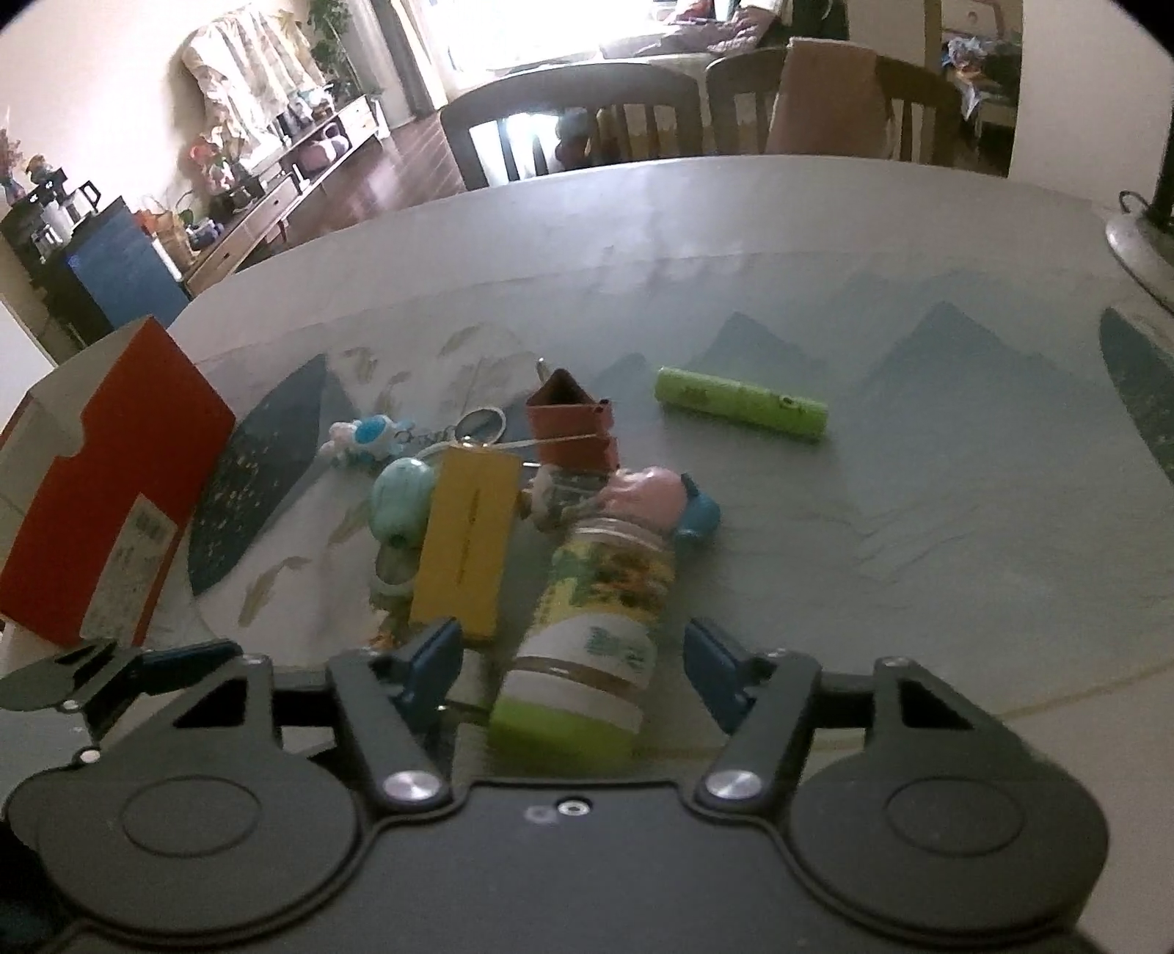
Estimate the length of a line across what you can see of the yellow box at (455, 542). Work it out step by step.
Real size ≈ 3.0 cm
Edges: (425, 536), (506, 552)
Apparent size = √((506 - 425)² + (552 - 536)²) = 83 px
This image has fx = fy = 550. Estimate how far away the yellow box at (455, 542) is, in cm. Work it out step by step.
Distance = focal length · real size / apparent size = 550 · 3.0 / 83 = 19.9 cm
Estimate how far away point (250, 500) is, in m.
0.291
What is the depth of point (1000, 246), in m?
0.279
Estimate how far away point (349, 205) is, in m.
2.666
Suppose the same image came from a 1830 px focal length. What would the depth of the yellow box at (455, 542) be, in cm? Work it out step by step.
Distance = focal length · real size / apparent size = 1830 · 3.0 / 83 = 66.1 cm
